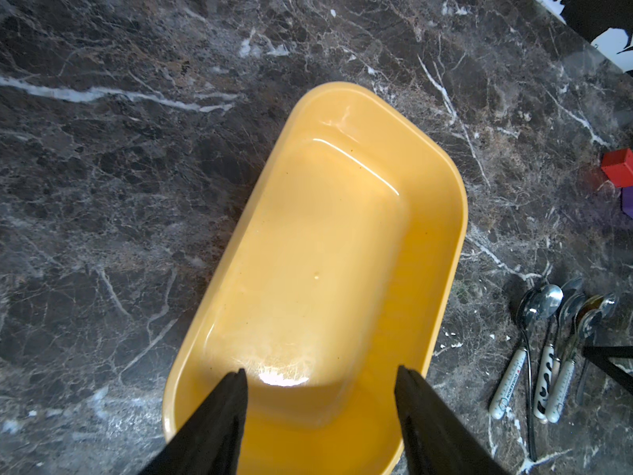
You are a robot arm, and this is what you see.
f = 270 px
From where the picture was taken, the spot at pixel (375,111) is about 19.5 centimeters away.
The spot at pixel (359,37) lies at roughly 26.2 centimeters from the camera.
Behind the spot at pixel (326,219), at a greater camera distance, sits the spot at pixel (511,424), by 9.4 centimeters.
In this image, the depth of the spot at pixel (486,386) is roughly 31.7 centimeters.
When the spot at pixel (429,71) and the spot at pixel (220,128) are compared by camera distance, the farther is the spot at pixel (429,71).
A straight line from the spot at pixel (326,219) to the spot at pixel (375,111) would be 9.1 centimeters long.
